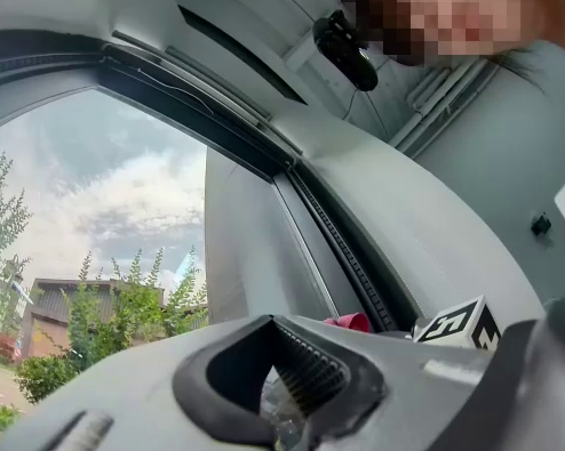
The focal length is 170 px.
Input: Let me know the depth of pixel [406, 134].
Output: 1.47 meters.
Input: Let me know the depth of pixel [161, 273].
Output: 1.87 meters.
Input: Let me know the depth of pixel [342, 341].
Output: 0.07 meters.
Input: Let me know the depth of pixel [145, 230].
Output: 1.89 meters.
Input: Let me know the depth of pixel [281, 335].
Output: 0.09 meters.
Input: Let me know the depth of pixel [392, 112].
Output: 1.65 meters.
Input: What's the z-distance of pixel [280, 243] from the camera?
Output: 0.57 meters.
